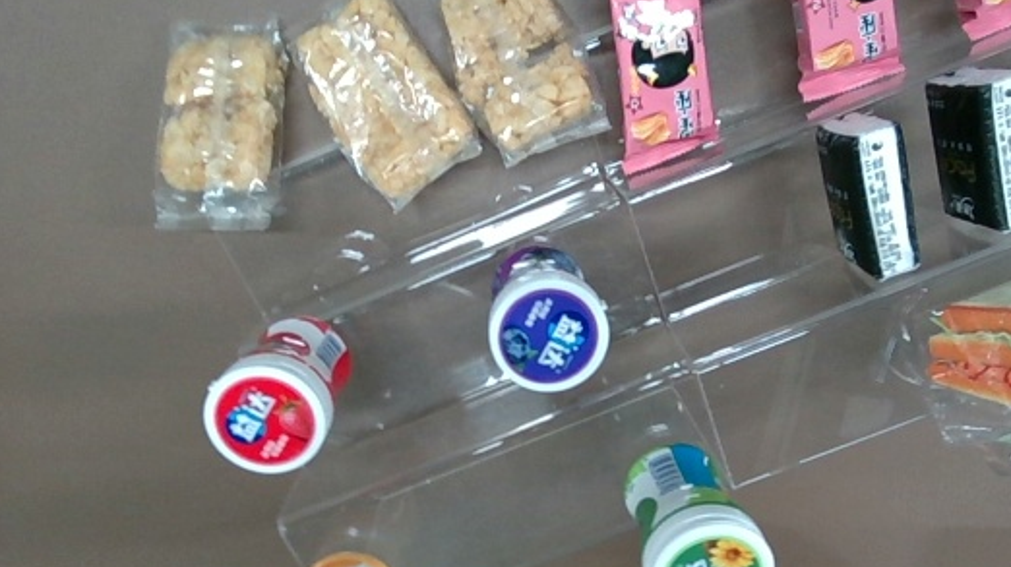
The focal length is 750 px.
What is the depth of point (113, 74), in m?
0.440
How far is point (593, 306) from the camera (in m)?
0.339
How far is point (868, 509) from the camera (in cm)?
59.1
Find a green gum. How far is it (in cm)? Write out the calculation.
Location: (705, 556)
Endpoints: (642, 562), (743, 512)
Size in pixels = √((743 − 642)² + (562 − 512)²) = 113 px
Actual size ≈ 4.8 cm
Depth = focal length × actual size ÷ size in pixels = 750 × 4.8 ÷ 113 = 31.9 cm
